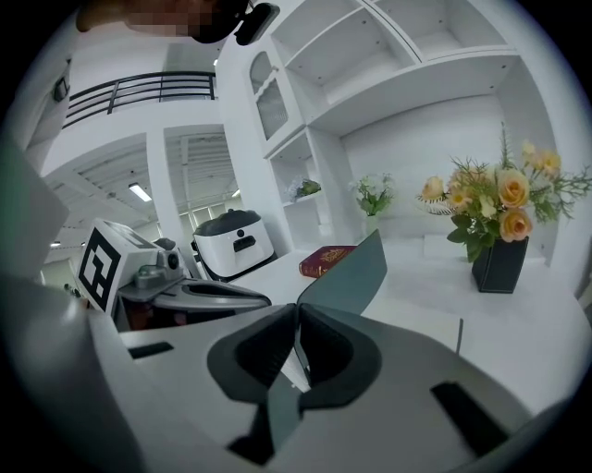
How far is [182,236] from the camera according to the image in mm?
1222

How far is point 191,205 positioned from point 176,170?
2296mm

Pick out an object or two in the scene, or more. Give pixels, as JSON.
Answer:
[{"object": "black vase", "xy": [499, 262]}, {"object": "cover", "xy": [348, 276]}]

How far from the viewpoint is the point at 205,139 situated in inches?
72.32

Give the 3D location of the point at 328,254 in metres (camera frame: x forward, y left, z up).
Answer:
(0.467, -0.101, -0.061)

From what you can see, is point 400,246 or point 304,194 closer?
point 400,246

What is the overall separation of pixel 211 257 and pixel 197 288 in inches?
34.74

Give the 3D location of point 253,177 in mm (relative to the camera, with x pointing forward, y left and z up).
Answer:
(1292, 451, 587)

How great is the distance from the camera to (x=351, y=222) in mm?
600

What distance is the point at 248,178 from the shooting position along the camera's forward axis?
1.379 meters

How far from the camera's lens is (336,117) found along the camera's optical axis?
0.397m

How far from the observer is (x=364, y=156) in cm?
54.2

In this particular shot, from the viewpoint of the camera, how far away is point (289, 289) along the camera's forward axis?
40.7cm

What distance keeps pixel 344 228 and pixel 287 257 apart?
12.10 inches

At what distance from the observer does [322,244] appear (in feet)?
2.278

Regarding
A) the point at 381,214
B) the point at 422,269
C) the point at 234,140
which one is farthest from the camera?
the point at 234,140

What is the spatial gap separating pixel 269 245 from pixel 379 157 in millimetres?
942

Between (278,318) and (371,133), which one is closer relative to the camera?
(278,318)
